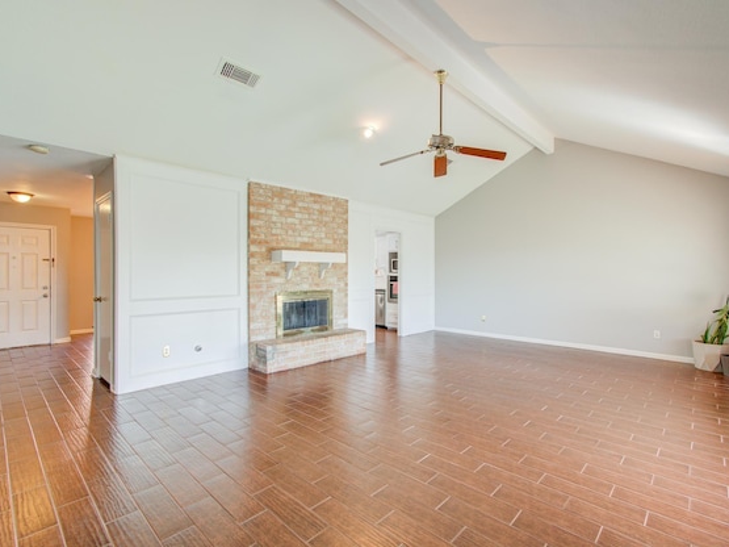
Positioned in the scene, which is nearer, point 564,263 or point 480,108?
point 480,108

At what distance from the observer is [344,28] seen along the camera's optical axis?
3173 mm

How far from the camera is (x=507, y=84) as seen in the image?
4.28 metres

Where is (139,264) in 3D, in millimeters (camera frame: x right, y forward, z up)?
(-2531, 4248, 96)

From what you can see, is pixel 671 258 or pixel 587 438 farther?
pixel 671 258

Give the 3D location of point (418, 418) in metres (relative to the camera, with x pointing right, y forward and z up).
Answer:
(0.50, 3.41, -1.33)

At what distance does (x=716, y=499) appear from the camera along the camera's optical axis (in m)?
2.20

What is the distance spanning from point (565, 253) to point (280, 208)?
4.99 metres

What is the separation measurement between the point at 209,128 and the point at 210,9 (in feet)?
4.67

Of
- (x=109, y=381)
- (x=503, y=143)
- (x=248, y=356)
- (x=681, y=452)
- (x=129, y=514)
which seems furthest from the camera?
(x=503, y=143)

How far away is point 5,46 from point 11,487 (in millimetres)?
2966

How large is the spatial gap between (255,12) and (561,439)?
4.12 metres

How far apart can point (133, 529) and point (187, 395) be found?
88.6 inches

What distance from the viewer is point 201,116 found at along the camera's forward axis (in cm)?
383

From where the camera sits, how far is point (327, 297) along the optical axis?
6.10 meters

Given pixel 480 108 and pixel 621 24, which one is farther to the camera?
pixel 480 108

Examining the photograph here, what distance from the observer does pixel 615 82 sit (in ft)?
10.6

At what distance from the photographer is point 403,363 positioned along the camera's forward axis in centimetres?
547

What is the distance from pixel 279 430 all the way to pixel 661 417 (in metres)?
3.51

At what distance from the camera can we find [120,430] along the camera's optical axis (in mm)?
3175

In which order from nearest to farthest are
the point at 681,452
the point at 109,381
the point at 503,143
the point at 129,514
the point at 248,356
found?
the point at 129,514
the point at 681,452
the point at 109,381
the point at 248,356
the point at 503,143

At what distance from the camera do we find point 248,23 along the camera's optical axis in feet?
9.63

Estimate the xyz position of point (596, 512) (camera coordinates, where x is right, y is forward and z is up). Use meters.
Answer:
(1.30, 2.07, -1.33)
